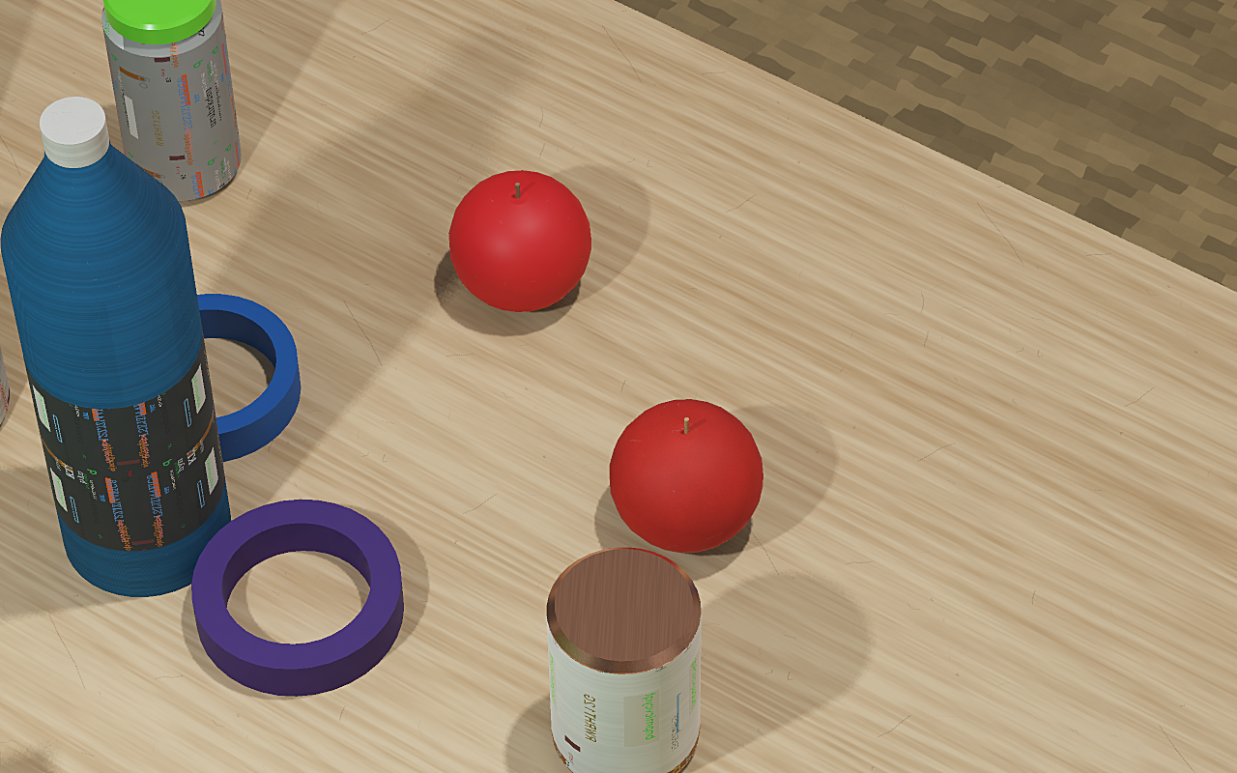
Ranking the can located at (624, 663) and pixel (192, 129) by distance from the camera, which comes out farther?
Looks like pixel (192, 129).

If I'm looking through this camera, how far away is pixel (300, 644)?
1.84 m.

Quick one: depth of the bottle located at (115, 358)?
Around 1.74 m.

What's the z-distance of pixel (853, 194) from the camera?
Its depth is about 2.06 m.

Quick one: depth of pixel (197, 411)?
The depth is 1.81 m.

